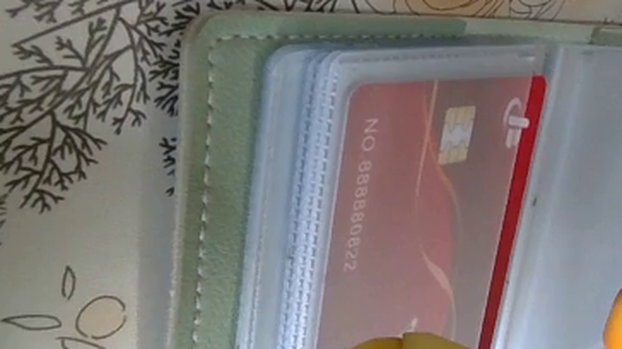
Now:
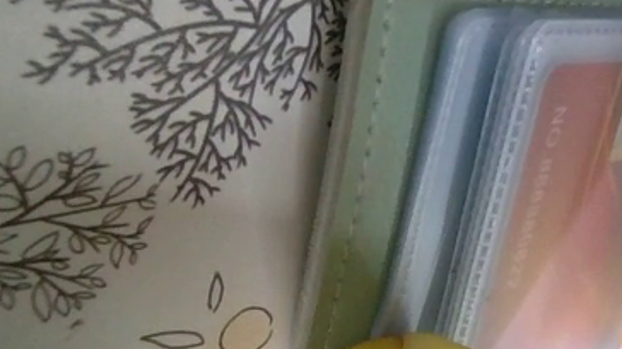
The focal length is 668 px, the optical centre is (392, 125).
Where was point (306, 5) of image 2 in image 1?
[128, 51]
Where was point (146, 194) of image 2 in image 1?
out of view
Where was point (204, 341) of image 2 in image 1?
[61, 324]
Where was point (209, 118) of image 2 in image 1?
[48, 142]
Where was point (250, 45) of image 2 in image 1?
[80, 84]
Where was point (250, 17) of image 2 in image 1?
[77, 63]
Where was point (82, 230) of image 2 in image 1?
out of view
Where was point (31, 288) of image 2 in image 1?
out of view
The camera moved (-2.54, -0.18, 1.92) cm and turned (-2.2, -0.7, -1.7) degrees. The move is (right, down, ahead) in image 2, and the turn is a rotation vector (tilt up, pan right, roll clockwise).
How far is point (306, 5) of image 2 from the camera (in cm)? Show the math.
Same point in image 1: (128, 51)
Lens distortion: small
With the camera's turn undone = (128, 51) rotated by (2.2, 0.7, 1.7) degrees = (139, 18)
Parallax in x = 139 - 306 = -167 px
Pixels from centre = 139 - 392 = -253 px
Depth = (focal length * move right - pixels from centre * move ahead) / parallax = (668 * (-2.54) - (-253) * 1.92) / (-167) = (-1696.72 - (-485.76)) / (-167) = -1210.96 / (-167) = 7.3 cm
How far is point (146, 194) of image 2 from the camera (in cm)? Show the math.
Same point in image 1: out of view, so can't triangulate
Depth ≈ 6.7 cm
